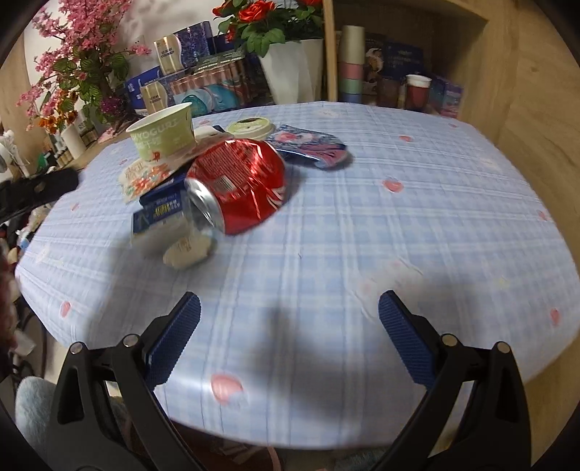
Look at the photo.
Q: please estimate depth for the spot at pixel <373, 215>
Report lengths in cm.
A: 22.4 centimetres from the camera.
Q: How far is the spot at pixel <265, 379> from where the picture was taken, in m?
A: Approximately 0.133 metres.
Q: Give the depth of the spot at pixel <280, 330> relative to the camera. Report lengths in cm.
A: Roughly 15.7 centimetres.
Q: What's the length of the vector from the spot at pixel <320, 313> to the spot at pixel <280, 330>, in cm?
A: Best guess: 3.3 centimetres.
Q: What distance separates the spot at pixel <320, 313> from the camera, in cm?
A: The camera is 16.3 centimetres from the spot at pixel <320, 313>.
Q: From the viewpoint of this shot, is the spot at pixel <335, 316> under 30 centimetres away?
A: Yes.
